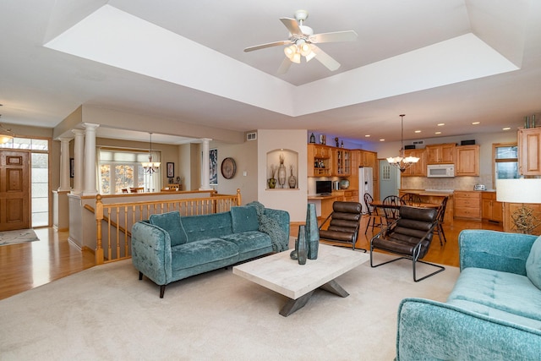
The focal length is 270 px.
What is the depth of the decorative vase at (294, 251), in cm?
309.9
